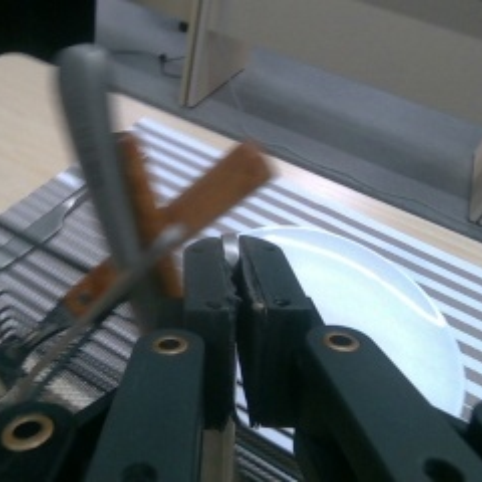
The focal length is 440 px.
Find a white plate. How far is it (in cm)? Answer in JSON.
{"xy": [368, 296], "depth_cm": 35.5}
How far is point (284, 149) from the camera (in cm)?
175.1
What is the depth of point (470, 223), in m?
1.573
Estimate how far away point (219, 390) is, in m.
0.079
